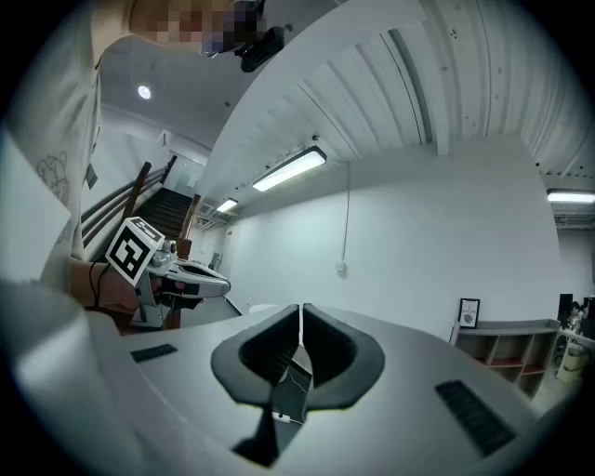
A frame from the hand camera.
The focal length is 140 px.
Q: what depth is the surface at [190, 194] at
A: 384.2 cm
Q: Which is at a greater distance from the camera, the surface at [355, 216] or the surface at [206, 272]?
A: the surface at [355, 216]
Q: In terms of depth, which comes first from the camera: the surface at [391, 133] or the surface at [402, 307]?
A: the surface at [402, 307]
Q: Which of these two is further from the camera: the surface at [194, 204], the surface at [413, 202]?
A: the surface at [194, 204]
Q: Q: distance between the surface at [355, 216] and the surface at [413, 202]?
A: 56.2 cm
